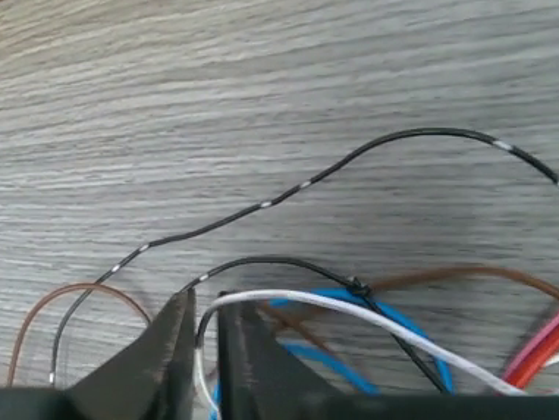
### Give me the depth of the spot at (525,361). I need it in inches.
Looking through the camera, the spot at (525,361) is about 4.9 in away.

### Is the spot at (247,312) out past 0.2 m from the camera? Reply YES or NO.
NO

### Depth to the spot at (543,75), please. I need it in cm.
The spot at (543,75) is at a depth of 12.6 cm.

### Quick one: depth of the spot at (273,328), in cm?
In camera coordinates, the spot at (273,328) has a depth of 15.3 cm.

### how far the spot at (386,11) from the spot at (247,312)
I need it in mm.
In the real scene, the spot at (386,11) and the spot at (247,312) are separated by 78 mm, point to point.

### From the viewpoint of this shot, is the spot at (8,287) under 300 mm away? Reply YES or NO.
YES

